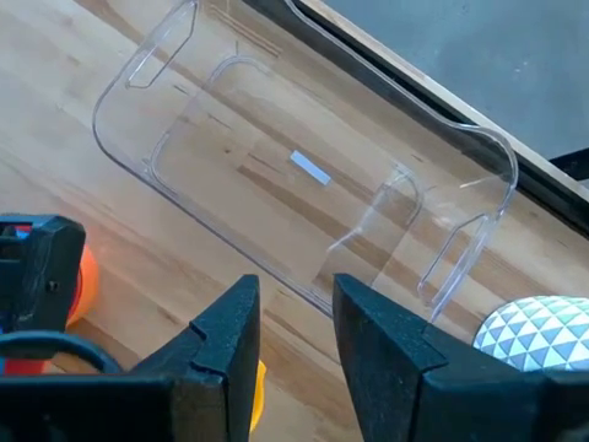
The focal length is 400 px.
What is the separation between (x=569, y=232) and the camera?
40.2 cm

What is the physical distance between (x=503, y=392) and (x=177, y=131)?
348 millimetres

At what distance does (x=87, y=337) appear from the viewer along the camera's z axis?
0.32 m

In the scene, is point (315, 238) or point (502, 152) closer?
point (315, 238)

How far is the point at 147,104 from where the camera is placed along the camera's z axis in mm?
350

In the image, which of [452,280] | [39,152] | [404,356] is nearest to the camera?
[404,356]

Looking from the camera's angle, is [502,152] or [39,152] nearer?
[39,152]

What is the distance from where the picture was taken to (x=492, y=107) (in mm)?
1348

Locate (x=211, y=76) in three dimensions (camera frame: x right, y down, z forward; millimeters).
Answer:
(-77, -133, 363)

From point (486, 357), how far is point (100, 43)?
0.40m

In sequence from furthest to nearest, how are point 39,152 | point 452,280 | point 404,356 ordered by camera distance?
point 452,280, point 39,152, point 404,356

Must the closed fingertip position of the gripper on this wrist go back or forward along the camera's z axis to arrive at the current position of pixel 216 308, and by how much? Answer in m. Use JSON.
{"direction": "back", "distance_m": 0.029}

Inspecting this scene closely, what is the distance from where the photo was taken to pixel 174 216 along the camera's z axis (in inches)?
13.54

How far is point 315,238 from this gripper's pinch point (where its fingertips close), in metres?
0.25

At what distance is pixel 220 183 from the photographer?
0.35 meters

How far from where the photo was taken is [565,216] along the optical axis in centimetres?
40.0

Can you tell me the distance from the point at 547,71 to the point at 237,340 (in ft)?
5.46

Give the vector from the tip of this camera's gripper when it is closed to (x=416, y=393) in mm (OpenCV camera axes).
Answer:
(17, 8, -47)

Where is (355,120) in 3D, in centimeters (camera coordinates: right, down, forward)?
(5.6, -9.4, 38.0)

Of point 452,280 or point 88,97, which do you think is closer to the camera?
point 88,97

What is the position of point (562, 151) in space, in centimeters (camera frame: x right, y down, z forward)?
(87.2, -22.7, 136.9)

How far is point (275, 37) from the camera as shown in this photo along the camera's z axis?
0.38 meters

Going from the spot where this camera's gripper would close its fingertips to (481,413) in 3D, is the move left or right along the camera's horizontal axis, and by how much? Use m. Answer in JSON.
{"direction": "right", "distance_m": 0.020}

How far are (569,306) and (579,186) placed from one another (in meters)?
0.14

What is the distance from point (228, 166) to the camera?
35.6 centimetres

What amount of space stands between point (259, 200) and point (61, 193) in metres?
0.17

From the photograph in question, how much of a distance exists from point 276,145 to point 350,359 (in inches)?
11.54
